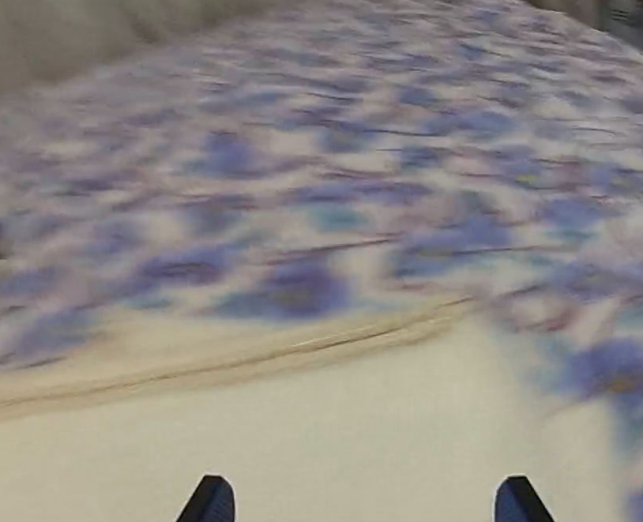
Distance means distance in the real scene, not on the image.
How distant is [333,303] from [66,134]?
1.775 ft

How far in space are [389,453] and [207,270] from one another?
183 mm

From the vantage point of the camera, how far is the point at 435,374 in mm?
209

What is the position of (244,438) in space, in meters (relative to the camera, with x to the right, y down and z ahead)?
(-0.035, 0.076, 0.200)

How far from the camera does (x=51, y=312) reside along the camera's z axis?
31.9cm

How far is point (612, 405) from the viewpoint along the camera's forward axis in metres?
0.194

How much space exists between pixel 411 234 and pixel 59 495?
255mm

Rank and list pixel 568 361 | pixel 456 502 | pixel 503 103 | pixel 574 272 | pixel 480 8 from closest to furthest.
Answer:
pixel 456 502 < pixel 568 361 < pixel 574 272 < pixel 503 103 < pixel 480 8

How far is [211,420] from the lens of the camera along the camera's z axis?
0.690 feet

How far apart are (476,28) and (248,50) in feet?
1.160

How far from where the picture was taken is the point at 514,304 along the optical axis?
253mm

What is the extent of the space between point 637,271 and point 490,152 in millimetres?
164

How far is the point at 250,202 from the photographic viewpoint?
1.204 ft

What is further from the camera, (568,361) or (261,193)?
(261,193)

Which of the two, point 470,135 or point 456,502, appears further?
point 470,135

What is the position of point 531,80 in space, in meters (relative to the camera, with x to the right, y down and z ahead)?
(0.229, -0.216, 0.491)

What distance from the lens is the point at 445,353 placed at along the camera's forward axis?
21.8 centimetres

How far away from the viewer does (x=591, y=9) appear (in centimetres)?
91.1

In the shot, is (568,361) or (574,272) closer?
(568,361)

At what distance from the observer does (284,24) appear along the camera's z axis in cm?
84.9

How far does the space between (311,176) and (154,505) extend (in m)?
0.272

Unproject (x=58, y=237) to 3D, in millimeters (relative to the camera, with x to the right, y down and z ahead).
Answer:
(-238, -31, 395)

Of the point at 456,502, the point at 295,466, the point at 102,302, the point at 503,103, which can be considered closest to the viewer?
the point at 456,502
